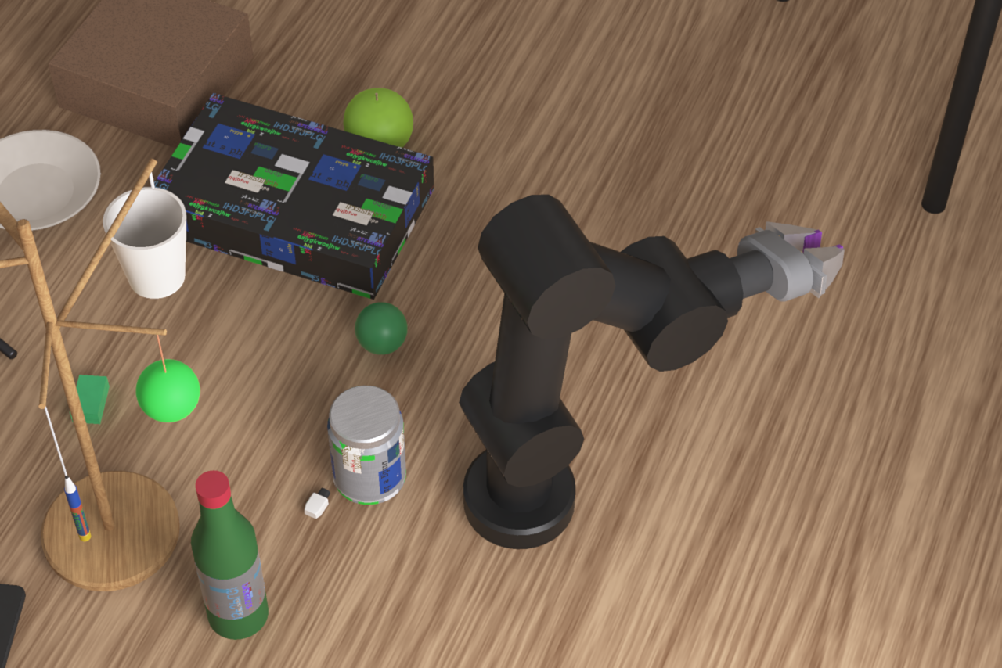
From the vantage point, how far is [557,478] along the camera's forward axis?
6.533 ft

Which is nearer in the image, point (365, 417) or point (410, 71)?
point (365, 417)

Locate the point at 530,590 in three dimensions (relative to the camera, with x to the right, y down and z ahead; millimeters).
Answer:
(29, 255, 1952)

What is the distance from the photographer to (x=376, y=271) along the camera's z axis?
2.149 m

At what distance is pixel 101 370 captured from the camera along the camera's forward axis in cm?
211.4

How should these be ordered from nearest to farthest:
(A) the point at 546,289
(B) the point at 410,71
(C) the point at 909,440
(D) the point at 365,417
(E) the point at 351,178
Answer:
(A) the point at 546,289 < (D) the point at 365,417 < (C) the point at 909,440 < (E) the point at 351,178 < (B) the point at 410,71

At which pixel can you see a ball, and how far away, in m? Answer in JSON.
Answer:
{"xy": [167, 390], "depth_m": 1.732}

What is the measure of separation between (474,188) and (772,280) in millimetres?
503

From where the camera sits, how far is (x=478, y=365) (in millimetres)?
2120

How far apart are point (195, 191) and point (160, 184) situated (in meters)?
0.040

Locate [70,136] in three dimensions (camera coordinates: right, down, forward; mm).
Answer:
(-502, -230, 2288)

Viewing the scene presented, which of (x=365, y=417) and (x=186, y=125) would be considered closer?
(x=365, y=417)

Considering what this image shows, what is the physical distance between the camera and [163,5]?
7.716ft

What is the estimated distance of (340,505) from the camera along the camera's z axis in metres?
2.011

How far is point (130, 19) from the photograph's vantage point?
2338 millimetres

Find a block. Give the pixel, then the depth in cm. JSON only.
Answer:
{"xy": [92, 396], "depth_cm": 207.0}

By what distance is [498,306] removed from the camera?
217.0cm

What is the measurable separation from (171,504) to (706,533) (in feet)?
1.781

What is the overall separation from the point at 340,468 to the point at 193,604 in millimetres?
196
